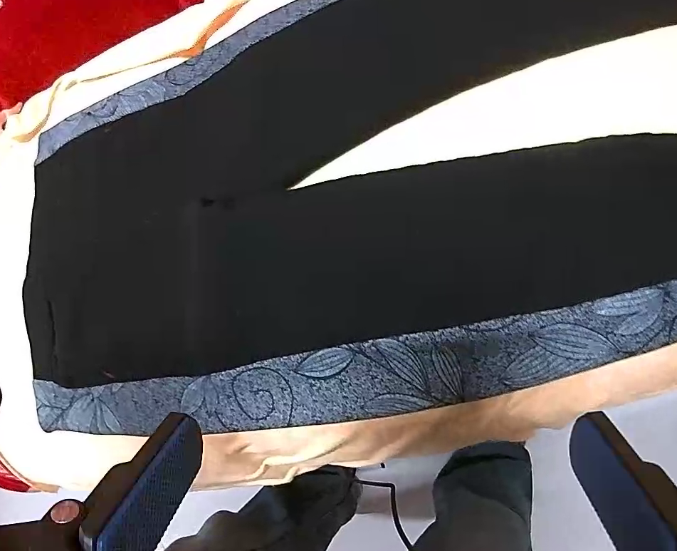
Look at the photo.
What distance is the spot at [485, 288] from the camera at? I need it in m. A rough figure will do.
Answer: 0.28 metres
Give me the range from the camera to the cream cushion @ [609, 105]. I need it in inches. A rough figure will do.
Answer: 11 inches
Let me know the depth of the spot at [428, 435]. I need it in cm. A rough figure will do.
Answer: 33 centimetres
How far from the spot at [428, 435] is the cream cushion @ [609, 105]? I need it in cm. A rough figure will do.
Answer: 30 centimetres
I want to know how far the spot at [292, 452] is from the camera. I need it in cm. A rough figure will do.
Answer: 36 centimetres
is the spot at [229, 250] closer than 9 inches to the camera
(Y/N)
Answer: N
